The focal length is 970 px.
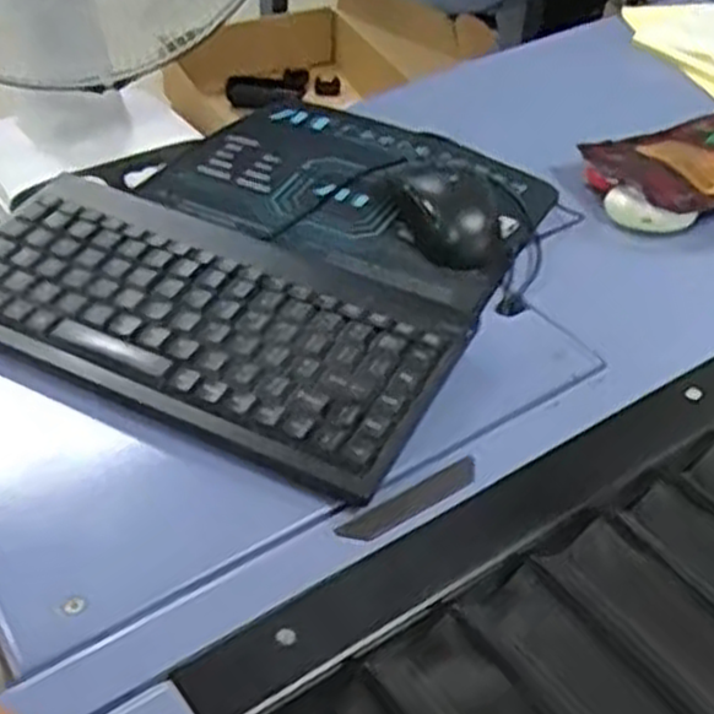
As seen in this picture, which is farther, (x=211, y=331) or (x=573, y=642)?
(x=211, y=331)

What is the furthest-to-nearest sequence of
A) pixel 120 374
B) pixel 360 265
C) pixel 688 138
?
pixel 688 138
pixel 360 265
pixel 120 374

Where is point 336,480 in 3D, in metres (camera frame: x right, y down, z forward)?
(-0.010, 0.060, 0.470)

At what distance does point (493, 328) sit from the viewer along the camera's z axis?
1.957 feet

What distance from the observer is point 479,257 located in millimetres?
633

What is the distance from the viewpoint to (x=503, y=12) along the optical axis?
5.513 ft

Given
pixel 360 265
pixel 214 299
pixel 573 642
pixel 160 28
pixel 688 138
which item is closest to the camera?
pixel 573 642

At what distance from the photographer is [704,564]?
49.4cm

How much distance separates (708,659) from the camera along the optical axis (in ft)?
1.513

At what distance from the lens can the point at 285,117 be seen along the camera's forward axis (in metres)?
0.747

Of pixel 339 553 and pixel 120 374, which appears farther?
pixel 120 374

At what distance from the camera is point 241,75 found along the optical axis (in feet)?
4.442

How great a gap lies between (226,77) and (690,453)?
0.995 meters

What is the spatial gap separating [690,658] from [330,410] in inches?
8.27

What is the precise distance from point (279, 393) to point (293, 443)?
0.118 ft

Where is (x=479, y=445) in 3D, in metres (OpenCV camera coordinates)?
(0.065, 0.047, 0.515)

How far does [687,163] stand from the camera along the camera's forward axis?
0.744m

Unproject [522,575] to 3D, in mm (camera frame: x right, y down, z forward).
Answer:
(79, 105, 461)

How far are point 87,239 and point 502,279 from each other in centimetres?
25.8

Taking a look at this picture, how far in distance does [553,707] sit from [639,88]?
0.592 m

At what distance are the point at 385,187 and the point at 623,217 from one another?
17.9cm

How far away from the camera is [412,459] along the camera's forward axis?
1.617 feet
